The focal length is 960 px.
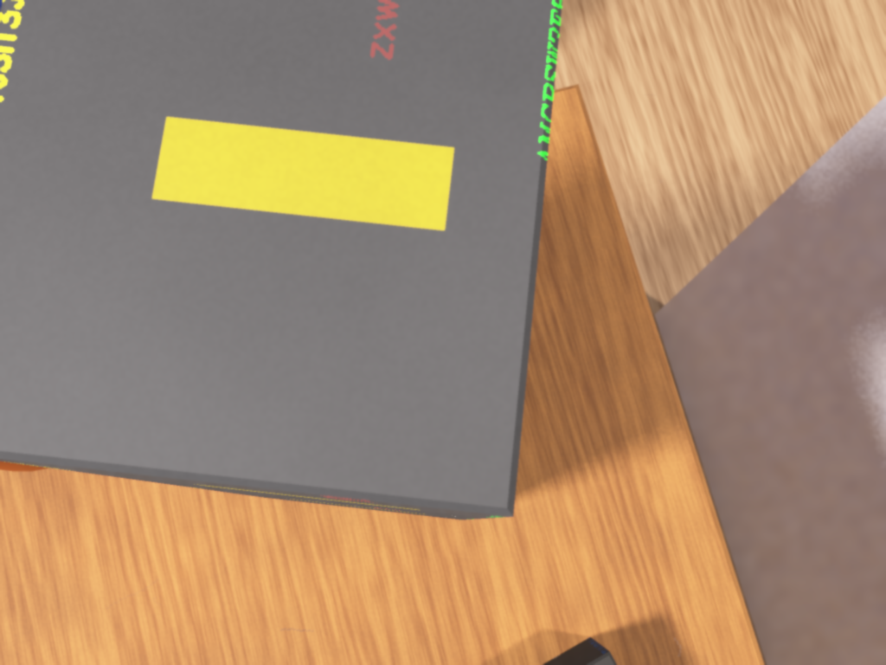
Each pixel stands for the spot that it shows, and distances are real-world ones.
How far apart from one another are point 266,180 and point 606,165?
0.968 metres

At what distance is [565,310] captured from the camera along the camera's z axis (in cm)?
32.7

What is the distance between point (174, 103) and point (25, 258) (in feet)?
0.078

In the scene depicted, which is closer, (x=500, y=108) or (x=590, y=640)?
(x=500, y=108)

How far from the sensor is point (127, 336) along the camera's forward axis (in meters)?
0.103

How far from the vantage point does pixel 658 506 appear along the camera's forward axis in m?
0.314

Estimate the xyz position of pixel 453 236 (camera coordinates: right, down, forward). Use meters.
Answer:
(0.001, -0.011, 0.105)

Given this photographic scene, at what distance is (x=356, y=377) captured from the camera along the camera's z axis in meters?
0.102

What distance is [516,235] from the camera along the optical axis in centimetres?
10.6

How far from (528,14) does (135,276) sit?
0.053m

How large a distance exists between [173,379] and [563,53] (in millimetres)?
1026

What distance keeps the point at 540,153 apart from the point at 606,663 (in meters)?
0.201

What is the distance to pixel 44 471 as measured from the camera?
1.034 feet

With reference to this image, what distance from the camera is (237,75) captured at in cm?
10.9

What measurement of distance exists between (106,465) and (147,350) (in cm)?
1.3

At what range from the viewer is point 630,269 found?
0.330m

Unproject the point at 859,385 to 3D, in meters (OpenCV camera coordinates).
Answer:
(0.260, 0.033, 0.599)

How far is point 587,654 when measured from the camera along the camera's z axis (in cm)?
28.3

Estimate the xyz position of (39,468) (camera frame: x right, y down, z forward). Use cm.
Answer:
(-12.9, 4.3, 30.6)

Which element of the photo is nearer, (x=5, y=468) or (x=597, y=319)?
(x=5, y=468)

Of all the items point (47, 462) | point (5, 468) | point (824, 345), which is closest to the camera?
point (47, 462)

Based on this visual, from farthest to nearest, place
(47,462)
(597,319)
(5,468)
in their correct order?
(597,319) → (5,468) → (47,462)
